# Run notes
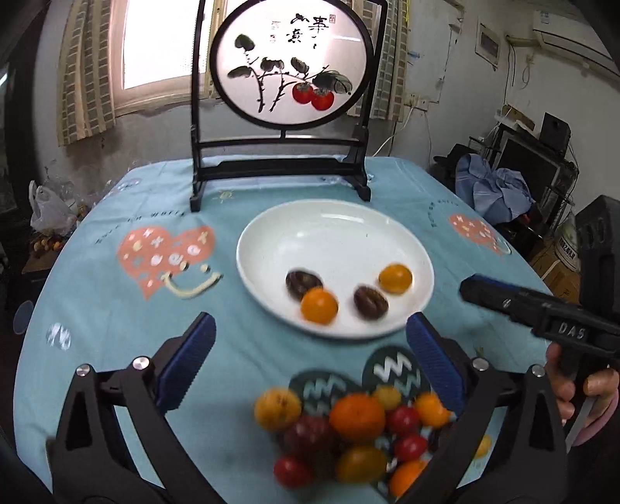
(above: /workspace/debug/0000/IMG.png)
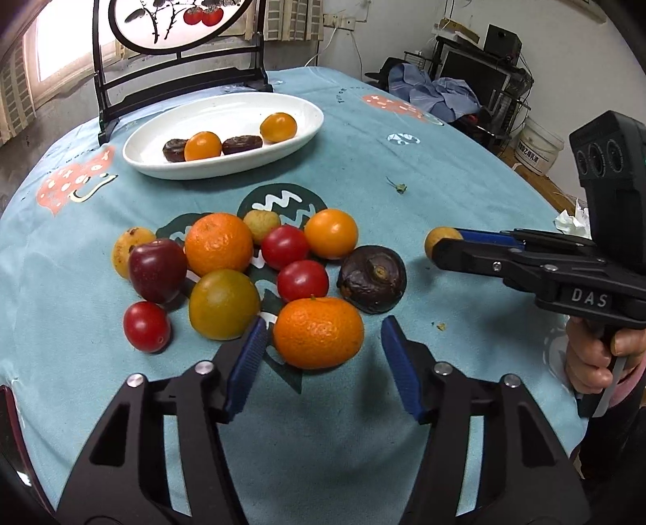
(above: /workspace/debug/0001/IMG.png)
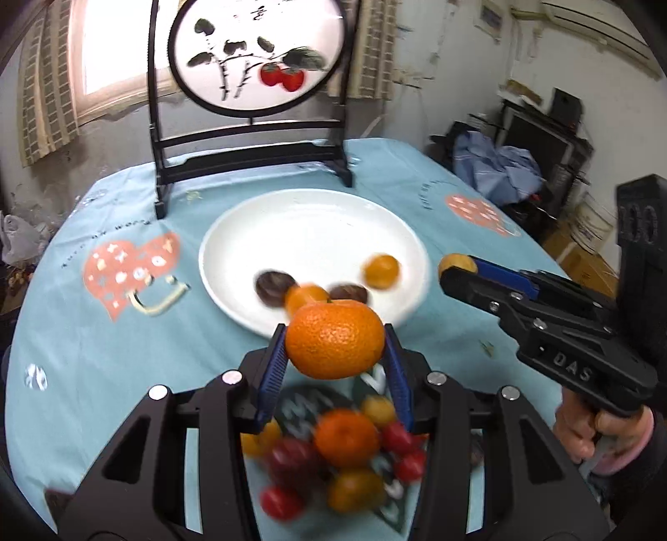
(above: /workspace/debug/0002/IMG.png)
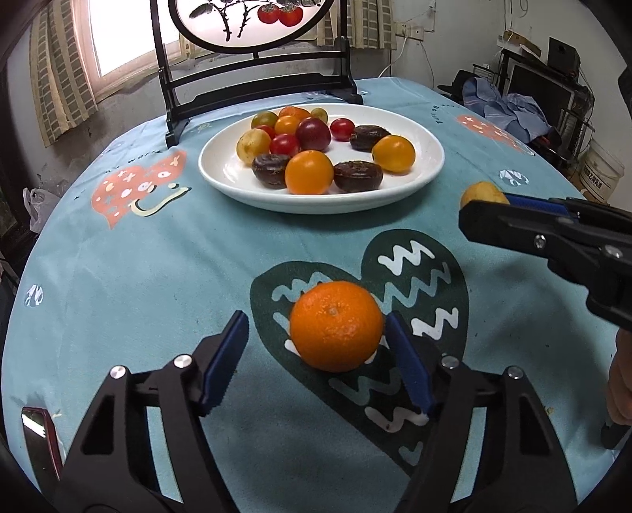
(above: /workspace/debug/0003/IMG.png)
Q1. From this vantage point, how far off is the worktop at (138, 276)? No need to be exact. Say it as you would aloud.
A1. six inches

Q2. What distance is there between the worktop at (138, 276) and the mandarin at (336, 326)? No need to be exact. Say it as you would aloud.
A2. six inches

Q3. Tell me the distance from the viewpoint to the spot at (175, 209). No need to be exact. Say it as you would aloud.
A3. eight inches

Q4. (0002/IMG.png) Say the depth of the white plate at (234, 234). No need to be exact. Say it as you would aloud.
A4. twelve inches

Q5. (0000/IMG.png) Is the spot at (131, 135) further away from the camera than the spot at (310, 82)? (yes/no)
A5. yes

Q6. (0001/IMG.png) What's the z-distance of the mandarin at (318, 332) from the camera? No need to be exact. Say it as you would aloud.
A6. four inches

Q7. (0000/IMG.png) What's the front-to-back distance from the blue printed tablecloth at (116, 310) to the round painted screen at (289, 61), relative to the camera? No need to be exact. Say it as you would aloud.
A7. five inches

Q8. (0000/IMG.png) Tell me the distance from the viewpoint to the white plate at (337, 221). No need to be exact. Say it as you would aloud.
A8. fifteen inches

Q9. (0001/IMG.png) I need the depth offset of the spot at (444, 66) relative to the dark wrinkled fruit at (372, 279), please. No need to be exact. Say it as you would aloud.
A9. thirty-six inches

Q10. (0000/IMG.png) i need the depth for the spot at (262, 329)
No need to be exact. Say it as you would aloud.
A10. nine inches

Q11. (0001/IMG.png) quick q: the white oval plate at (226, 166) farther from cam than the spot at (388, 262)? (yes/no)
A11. yes

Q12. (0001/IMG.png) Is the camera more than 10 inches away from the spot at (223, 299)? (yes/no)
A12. no

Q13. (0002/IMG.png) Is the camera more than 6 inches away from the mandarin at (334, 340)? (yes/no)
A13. no

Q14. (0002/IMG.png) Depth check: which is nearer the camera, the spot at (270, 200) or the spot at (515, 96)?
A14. the spot at (270, 200)

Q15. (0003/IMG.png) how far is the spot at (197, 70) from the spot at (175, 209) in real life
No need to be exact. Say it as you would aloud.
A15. thirty-seven inches

